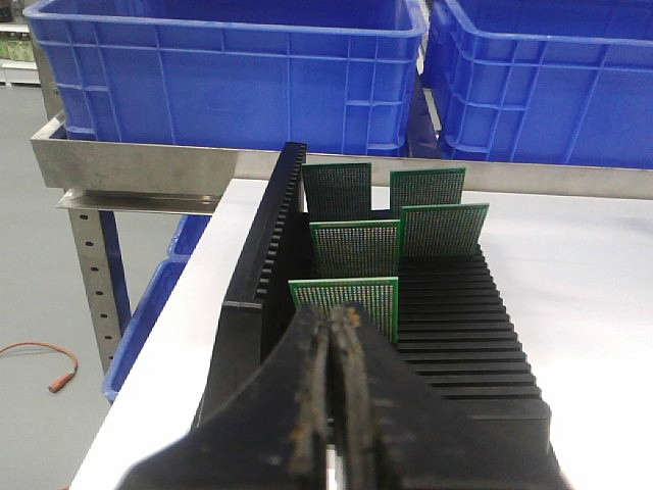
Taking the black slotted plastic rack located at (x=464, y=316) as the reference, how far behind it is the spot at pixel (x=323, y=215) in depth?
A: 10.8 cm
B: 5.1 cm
A: 10.8 cm
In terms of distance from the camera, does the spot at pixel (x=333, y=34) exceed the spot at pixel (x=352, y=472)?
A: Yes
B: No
A: Yes
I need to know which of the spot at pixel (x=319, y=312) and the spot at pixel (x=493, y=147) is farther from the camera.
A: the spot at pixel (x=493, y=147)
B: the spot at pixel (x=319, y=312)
A: the spot at pixel (x=493, y=147)
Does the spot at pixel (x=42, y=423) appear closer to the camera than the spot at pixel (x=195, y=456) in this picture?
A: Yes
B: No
B: No
